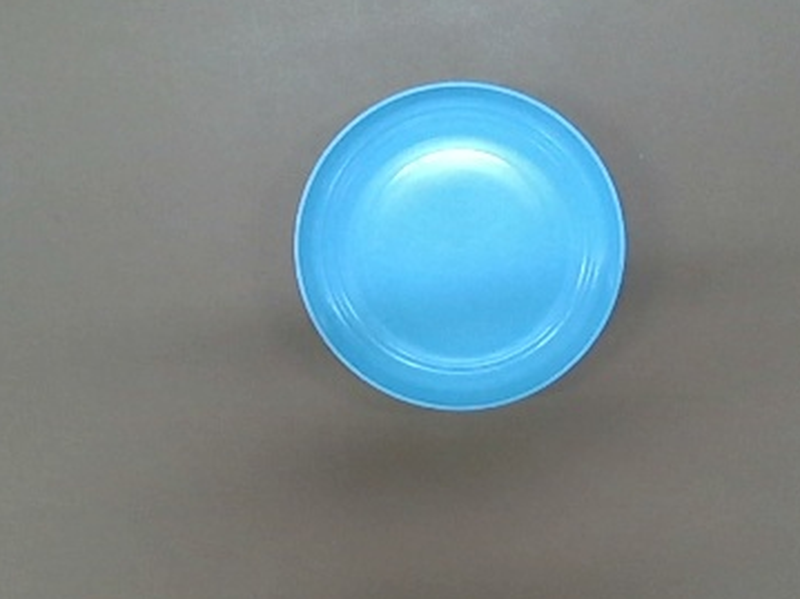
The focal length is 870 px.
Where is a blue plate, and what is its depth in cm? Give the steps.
Pixel: (462, 239)
Endpoints: (295, 246), (625, 246)
Span in pixels = 625 - 295 = 330 px
Real span: about 19.7 cm
Distance from the camera = focal length * real span / span in pixels = 870 * 19.7 / 330 = 51.9 cm
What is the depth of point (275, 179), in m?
0.53
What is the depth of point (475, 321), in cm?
54.4
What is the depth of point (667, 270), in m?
0.54
